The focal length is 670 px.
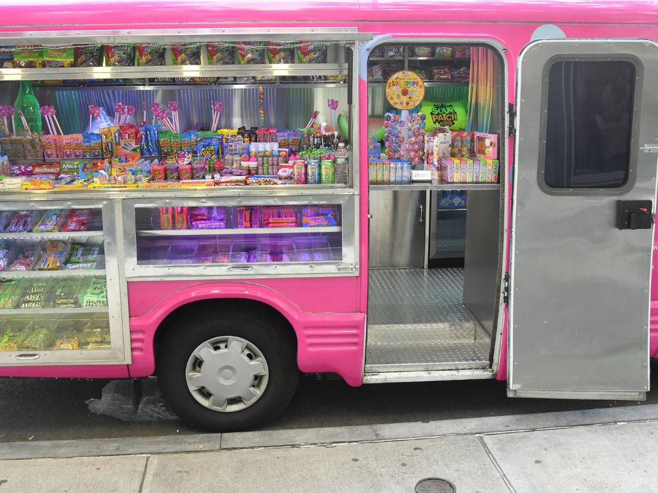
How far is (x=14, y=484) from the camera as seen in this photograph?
3.43m

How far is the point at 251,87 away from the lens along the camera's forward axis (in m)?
4.67

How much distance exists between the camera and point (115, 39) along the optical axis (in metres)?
3.37

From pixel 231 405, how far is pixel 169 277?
887 mm

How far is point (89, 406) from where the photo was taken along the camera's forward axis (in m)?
4.49

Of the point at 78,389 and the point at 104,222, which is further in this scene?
the point at 78,389

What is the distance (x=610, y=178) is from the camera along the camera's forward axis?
3.97m

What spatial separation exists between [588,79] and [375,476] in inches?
98.8

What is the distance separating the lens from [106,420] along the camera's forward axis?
174 inches

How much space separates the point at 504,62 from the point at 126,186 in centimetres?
230

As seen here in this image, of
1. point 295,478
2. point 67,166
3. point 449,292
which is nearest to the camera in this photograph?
point 295,478

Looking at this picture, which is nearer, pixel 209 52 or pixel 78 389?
pixel 209 52

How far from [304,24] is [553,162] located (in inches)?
64.5

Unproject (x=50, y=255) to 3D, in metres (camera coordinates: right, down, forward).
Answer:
(-1.72, 0.05, 4.05)

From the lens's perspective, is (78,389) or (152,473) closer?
(152,473)

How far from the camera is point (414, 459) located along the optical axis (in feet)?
12.2

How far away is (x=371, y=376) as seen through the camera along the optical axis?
4.15 m

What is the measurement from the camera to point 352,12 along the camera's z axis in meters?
3.72

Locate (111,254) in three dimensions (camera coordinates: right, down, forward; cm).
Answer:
(-125, 5, 380)

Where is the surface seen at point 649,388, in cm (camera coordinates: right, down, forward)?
(206, 91, 445)

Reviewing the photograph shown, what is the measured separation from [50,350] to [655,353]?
3.72 meters

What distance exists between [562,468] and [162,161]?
115 inches

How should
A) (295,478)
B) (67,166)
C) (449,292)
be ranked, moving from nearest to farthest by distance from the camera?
1. (295,478)
2. (67,166)
3. (449,292)
